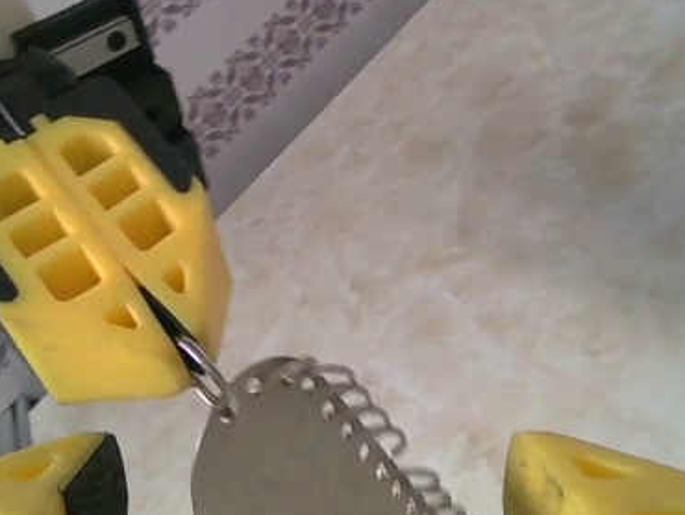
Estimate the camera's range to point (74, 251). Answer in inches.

Around 5.9 in.

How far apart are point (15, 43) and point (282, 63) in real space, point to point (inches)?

~25.8 in

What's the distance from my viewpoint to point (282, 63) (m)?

About 0.821 m from the camera.

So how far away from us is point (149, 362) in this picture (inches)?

Somewhere near 5.7 in.

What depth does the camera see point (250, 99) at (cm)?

Roughly 81.6 cm.

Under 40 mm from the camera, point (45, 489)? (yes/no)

no

